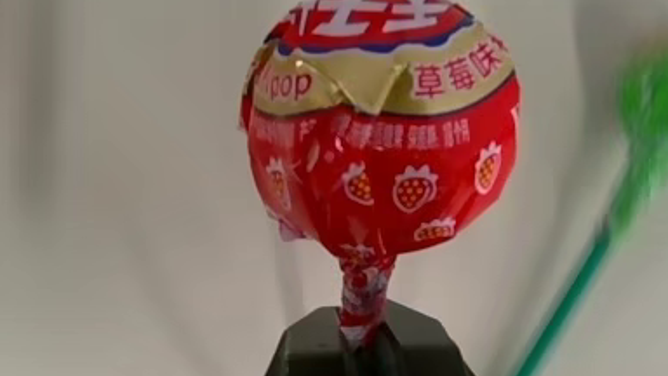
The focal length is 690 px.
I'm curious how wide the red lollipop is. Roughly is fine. about 3 cm
